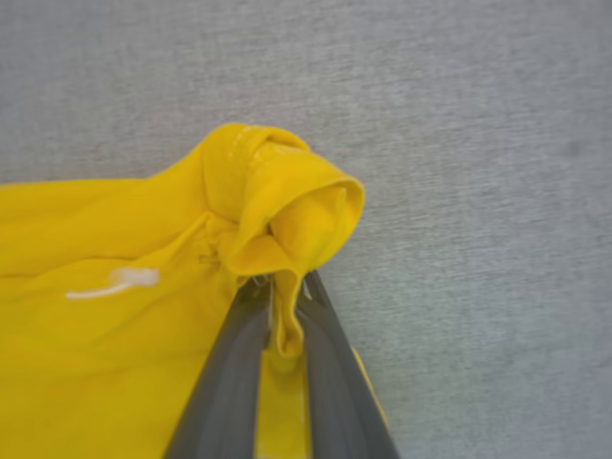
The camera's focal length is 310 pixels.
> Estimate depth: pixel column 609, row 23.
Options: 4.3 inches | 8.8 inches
4.3 inches
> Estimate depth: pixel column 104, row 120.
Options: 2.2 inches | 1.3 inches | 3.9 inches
3.9 inches
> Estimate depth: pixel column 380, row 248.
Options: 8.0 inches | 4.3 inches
4.3 inches
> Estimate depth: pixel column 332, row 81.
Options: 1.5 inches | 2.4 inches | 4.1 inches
4.1 inches
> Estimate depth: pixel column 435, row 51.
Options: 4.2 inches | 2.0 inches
4.2 inches
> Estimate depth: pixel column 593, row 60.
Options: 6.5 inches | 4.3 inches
4.3 inches
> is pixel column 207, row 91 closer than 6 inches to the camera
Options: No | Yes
Yes
